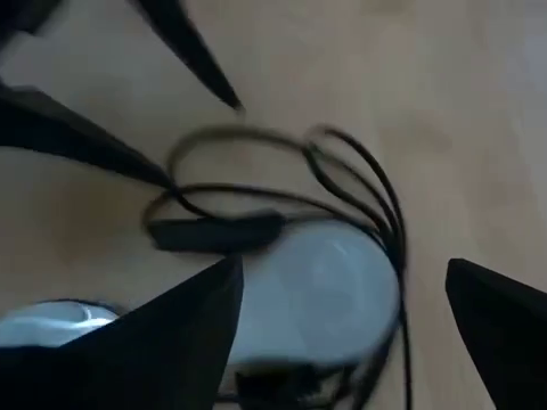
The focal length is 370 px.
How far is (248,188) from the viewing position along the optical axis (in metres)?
0.20

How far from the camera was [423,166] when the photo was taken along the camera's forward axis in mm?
203

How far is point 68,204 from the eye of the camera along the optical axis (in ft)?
0.67

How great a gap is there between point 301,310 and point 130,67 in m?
0.17

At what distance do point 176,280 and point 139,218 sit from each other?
0.04 m

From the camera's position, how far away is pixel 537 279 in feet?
0.60

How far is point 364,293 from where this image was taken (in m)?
0.18

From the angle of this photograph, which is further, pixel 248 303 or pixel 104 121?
pixel 104 121

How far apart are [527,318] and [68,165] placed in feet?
0.72

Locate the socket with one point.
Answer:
(45, 325)

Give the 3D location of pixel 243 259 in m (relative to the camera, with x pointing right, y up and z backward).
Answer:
(-0.015, -0.028, -0.193)

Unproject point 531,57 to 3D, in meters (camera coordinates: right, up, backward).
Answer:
(0.163, 0.094, -0.219)

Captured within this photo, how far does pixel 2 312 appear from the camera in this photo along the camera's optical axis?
0.626 ft

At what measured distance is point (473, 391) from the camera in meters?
0.17

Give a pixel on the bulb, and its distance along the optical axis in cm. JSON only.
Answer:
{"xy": [317, 286], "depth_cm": 18.8}

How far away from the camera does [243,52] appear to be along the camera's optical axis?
0.743ft

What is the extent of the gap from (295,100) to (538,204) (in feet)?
0.49

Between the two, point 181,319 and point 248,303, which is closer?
point 181,319

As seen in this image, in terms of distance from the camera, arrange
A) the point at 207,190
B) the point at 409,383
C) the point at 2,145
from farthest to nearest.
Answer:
the point at 207,190 → the point at 409,383 → the point at 2,145
